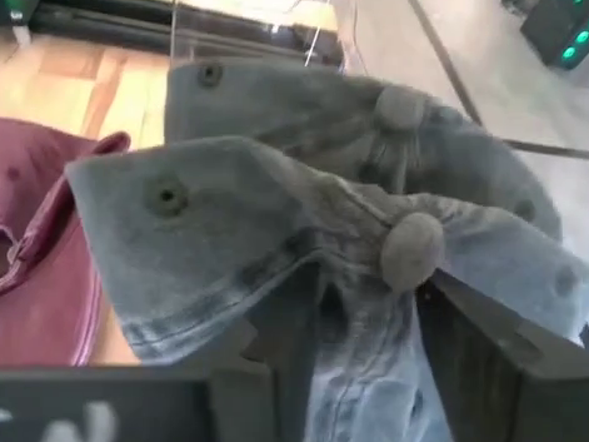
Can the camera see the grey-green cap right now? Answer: Yes
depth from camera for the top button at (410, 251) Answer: 89mm
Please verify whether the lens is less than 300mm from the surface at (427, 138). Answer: Yes
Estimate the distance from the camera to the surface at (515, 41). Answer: 2778mm
